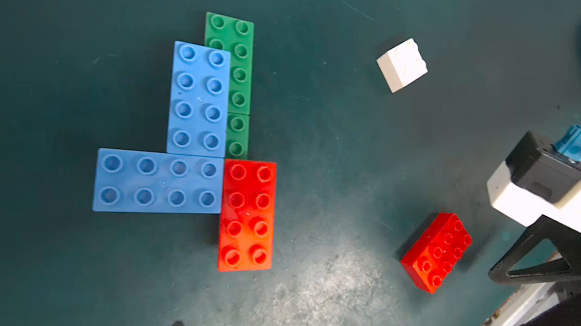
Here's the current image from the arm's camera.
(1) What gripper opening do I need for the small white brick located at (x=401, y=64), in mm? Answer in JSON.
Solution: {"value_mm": 37}
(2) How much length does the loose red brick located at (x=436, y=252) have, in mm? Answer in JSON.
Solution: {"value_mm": 66}
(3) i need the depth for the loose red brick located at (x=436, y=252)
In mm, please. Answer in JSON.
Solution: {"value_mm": 268}
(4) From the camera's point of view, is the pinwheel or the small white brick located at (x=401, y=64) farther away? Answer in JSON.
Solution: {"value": "small white brick"}
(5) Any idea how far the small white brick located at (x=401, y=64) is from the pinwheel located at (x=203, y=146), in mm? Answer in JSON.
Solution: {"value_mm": 177}
